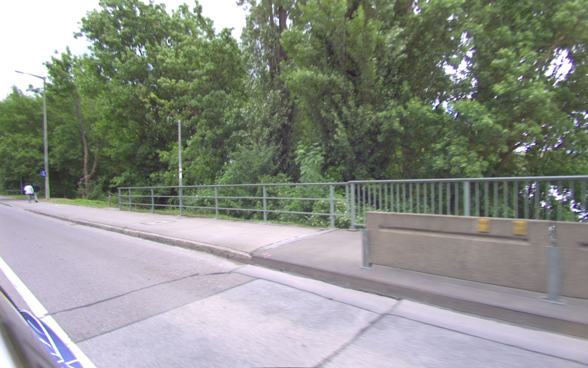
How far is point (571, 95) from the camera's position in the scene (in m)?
10.8

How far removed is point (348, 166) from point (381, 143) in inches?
54.7

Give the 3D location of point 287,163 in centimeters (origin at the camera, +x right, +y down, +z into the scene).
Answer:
(-12, -100, 1657)

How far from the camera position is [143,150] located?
21438 mm

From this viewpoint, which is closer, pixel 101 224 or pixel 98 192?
pixel 101 224

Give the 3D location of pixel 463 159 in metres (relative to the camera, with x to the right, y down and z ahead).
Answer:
(5.07, -0.67, 8.90)

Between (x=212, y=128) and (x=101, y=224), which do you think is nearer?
(x=101, y=224)

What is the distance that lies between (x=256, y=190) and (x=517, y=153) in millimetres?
10629

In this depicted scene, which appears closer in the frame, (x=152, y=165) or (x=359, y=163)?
(x=359, y=163)

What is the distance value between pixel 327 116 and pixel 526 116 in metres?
6.09

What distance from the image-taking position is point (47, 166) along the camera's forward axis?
91.6 ft

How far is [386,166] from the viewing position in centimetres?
1240

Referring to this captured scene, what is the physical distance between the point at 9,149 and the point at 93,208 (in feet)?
68.9

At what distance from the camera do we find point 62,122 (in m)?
36.8

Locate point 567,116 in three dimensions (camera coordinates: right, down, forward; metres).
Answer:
(8.35, -1.92, 9.16)

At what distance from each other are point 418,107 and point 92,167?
31.9 m

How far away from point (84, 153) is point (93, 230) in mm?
27301

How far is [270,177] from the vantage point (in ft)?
40.2

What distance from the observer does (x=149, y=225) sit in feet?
31.3

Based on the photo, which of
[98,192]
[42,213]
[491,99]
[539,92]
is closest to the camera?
[539,92]

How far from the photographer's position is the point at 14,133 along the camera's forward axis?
113 feet

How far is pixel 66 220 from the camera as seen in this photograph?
13.4 metres

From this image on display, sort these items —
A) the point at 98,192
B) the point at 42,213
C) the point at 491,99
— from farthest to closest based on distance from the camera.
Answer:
the point at 98,192
the point at 42,213
the point at 491,99
